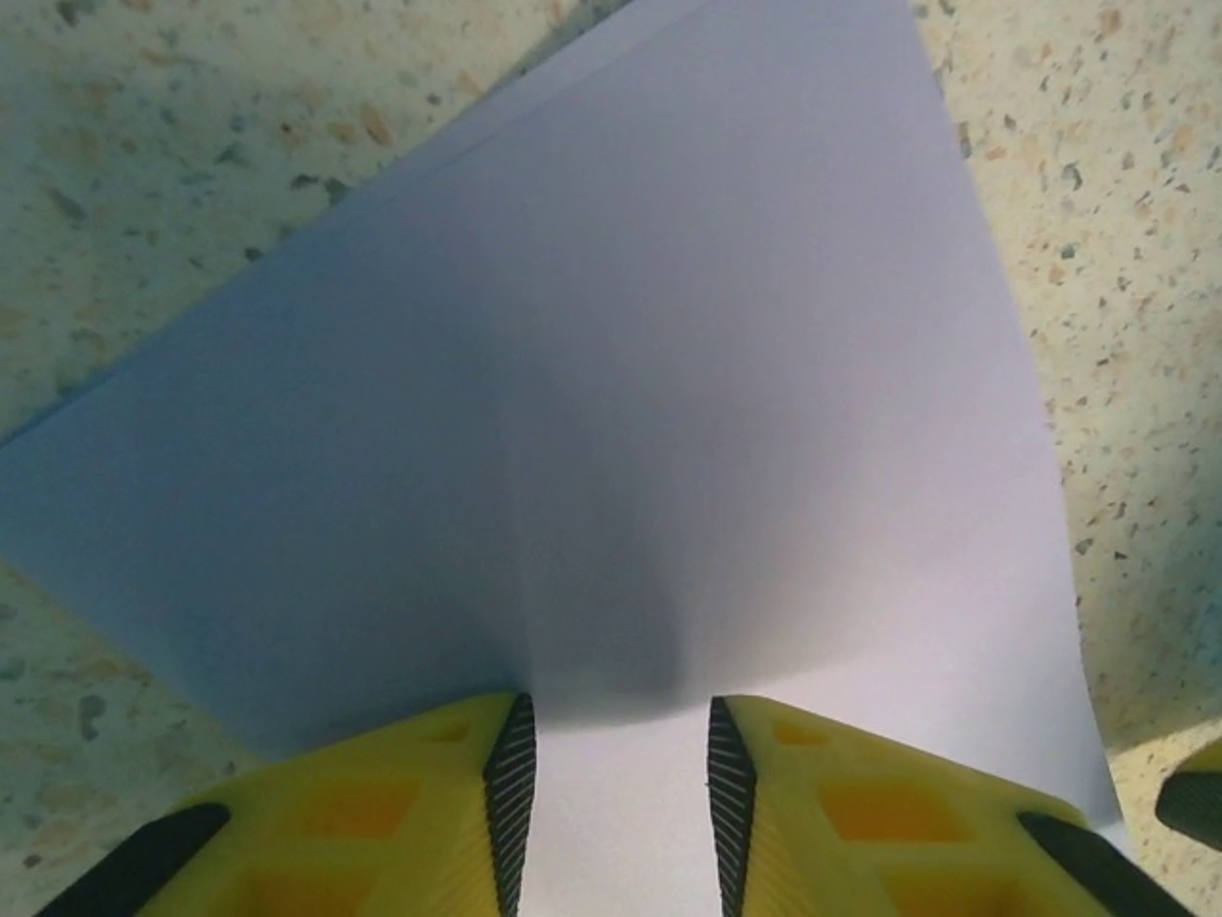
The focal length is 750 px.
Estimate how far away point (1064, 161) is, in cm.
10.3
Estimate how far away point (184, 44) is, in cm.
6.0
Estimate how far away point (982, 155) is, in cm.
9.7
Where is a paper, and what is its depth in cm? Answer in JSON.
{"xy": [638, 411], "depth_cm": 8.7}
